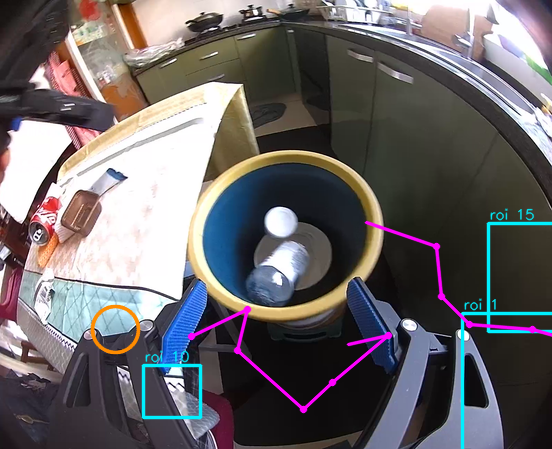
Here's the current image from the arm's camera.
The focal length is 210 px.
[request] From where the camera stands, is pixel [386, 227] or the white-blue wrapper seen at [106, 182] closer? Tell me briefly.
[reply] Looks like the white-blue wrapper seen at [106, 182].
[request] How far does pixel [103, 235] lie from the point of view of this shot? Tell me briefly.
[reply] Pixel [103, 235] sits about 0.224 m away.
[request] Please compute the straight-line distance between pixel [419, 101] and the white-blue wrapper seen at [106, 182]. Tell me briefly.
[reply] The distance is about 0.623 m.
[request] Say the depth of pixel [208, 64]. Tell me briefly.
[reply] It's about 1.278 m away.
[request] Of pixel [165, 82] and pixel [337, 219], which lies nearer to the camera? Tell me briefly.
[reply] Pixel [337, 219].
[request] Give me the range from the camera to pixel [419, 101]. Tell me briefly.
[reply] The depth is 0.318 m.
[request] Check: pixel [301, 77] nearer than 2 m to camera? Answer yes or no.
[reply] yes
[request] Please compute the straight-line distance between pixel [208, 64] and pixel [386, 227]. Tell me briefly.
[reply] Best guess: 1.709 m.
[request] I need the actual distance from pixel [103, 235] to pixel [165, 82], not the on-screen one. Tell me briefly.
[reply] Approximately 1.783 m.
